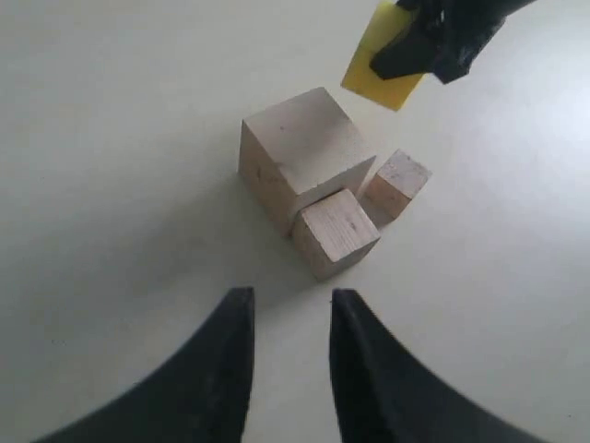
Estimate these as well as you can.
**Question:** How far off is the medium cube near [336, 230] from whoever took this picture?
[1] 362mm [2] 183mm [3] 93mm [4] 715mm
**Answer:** [1]

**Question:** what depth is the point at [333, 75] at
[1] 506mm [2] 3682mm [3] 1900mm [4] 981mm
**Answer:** [1]

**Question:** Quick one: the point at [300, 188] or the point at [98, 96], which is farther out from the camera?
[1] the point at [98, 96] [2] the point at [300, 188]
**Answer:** [1]

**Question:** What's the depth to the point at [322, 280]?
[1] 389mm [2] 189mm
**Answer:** [1]

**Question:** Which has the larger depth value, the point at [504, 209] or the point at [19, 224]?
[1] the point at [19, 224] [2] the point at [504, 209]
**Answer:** [2]

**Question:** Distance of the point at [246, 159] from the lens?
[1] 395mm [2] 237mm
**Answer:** [1]

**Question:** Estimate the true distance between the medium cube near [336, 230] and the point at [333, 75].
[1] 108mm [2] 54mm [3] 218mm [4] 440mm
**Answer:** [3]

